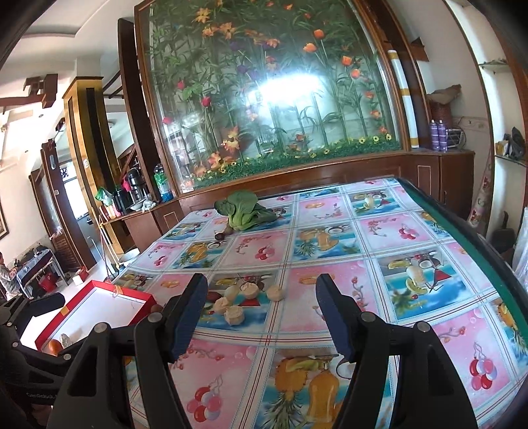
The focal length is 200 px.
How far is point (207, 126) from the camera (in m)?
1.287
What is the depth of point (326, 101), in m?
1.101
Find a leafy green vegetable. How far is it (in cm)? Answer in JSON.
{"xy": [243, 207], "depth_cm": 49.0}
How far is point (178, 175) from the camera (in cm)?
146.5
